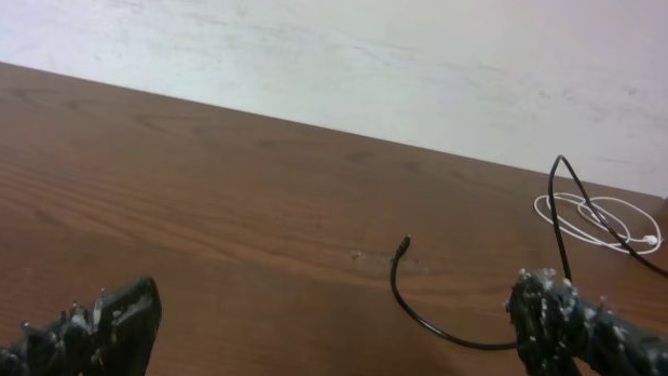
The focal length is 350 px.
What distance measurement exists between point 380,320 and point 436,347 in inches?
1.92

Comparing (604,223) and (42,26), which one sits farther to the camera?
(42,26)

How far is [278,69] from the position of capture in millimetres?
577

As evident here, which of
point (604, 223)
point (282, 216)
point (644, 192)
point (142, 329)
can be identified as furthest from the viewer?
point (644, 192)

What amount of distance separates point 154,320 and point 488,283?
34.2cm

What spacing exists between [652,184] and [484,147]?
303mm

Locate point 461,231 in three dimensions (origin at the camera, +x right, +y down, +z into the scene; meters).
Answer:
(0.155, 0.053, 0.428)

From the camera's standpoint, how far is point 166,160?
1.461 feet

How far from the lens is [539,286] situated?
85 millimetres

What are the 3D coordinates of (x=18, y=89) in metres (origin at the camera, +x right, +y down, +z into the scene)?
(-0.499, -0.156, 0.540)

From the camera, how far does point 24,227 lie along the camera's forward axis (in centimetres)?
31.3

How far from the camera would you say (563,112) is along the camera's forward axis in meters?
0.568

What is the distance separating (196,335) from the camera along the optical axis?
0.843 feet

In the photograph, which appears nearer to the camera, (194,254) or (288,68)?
(194,254)

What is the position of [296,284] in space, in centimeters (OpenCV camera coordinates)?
(-3.4, 8.6, 31.3)

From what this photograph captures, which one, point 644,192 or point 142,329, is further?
point 644,192

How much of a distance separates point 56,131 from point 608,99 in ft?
2.659

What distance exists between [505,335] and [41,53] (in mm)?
816

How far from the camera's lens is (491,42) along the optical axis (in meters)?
0.525

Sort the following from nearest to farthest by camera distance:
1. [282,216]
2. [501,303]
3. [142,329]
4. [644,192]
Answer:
[142,329] < [501,303] < [282,216] < [644,192]

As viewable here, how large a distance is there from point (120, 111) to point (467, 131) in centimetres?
56.6

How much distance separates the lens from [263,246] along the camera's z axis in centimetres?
34.7

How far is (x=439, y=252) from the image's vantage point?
0.387 metres
